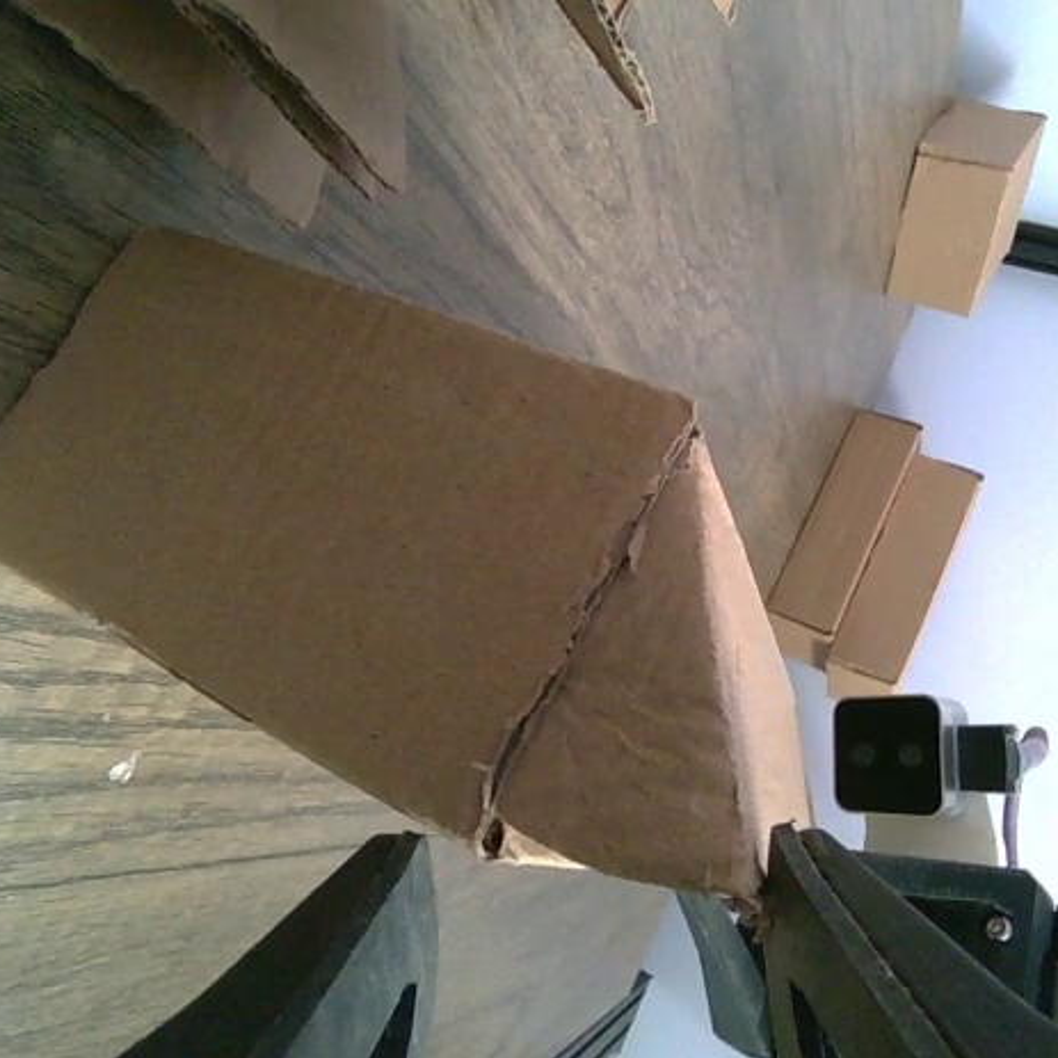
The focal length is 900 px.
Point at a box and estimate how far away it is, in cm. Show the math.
Location: (439, 547)
Edges: (327, 764), (550, 355)
Size in pixels = sqrt((550 - 327)^2 + (764 - 355)^2) = 466 px
True size: about 5.3 cm
Distance = focal length * true size / size in pixels = 900 * 5.3 / 466 = 10.2 cm
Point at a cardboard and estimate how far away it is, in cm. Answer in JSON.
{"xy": [145, 46], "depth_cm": 10.0}
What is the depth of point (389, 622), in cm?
10.1
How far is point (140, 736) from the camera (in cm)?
16.5
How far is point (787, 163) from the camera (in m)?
0.367
